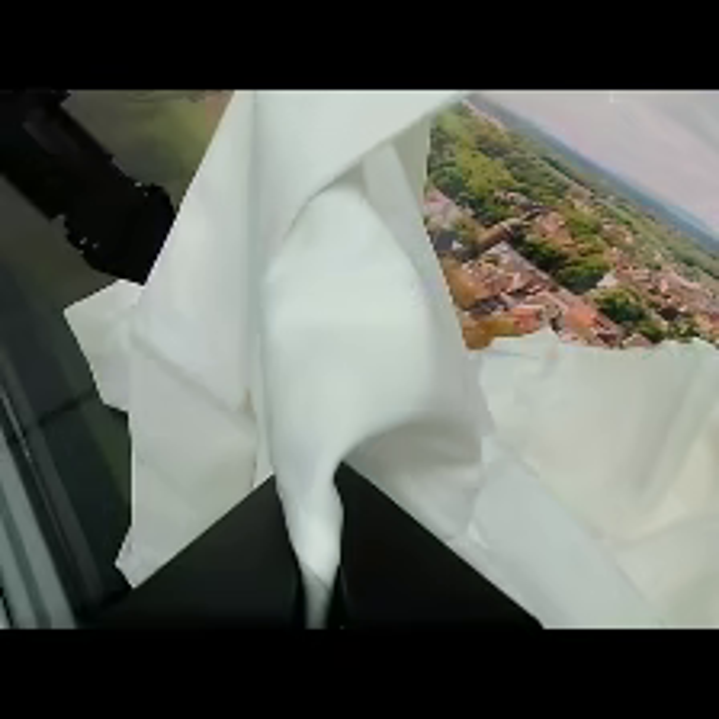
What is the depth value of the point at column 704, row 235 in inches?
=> 27.2 inches
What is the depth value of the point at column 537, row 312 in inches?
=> 26.4 inches
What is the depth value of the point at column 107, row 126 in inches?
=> 37.1 inches
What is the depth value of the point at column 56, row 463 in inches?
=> 23.5 inches
